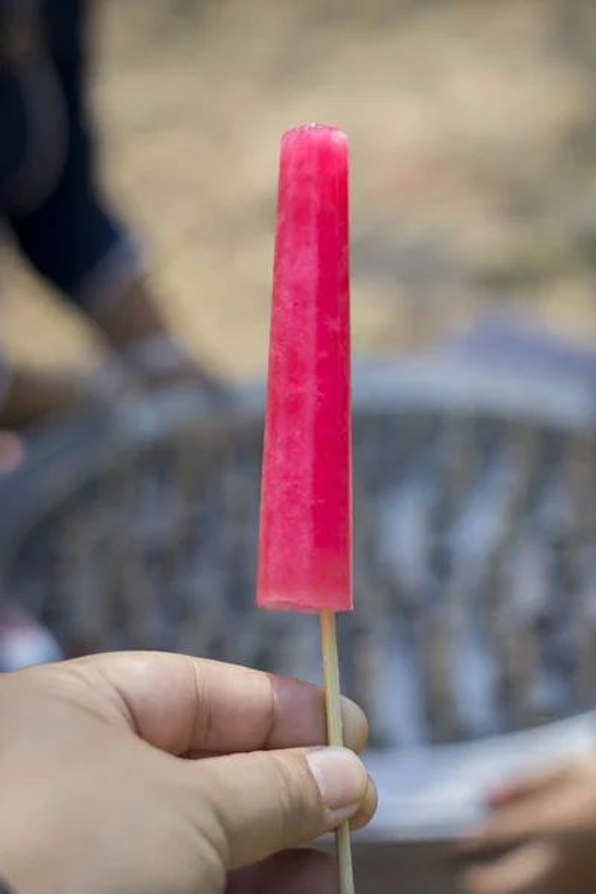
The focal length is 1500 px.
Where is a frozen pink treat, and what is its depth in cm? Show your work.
Pixel: (310, 385)
Edges: (306, 608), (315, 125)
Apparent span = sqrt((315 - 306)^2 + (608 - 125)^2) = 483 px
Physical span: about 11.5 cm
Depth = focal length * physical span / apparent span = 1500 * 11.5 / 483 = 35.7 cm
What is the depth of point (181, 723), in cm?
37.1
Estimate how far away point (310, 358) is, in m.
0.356
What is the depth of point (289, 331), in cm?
35.7
